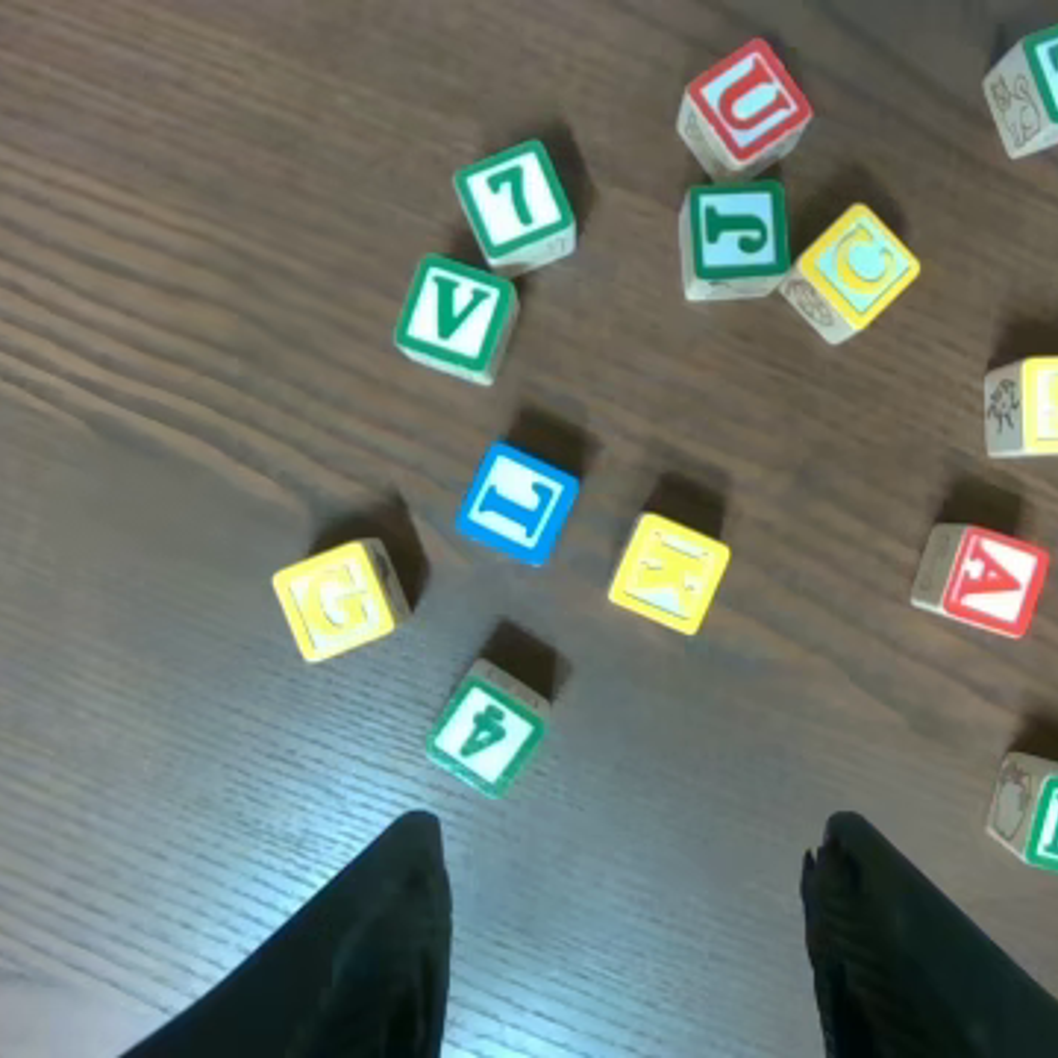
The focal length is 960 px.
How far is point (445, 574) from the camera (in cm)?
32.6
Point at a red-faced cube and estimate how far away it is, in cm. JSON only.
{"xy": [742, 107], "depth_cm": 29.7}
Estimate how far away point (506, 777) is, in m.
0.298
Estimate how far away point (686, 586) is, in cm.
29.9
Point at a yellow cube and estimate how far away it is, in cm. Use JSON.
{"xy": [677, 559], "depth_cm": 29.9}
